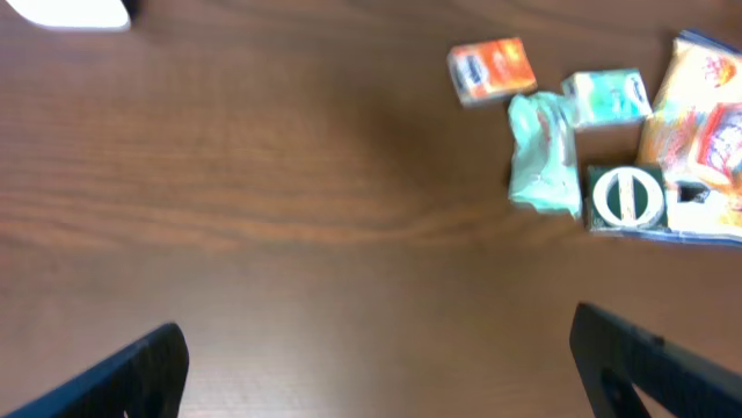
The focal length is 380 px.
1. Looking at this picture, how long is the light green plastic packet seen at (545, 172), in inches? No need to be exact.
5
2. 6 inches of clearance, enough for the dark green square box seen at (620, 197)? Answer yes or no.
Yes
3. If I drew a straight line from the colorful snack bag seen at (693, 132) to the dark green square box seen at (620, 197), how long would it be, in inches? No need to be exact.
4
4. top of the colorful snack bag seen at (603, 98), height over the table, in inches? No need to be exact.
1
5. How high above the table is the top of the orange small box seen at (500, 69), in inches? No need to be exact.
1
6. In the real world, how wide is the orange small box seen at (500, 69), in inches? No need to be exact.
3
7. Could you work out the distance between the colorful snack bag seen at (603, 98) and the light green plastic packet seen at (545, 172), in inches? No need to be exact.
4
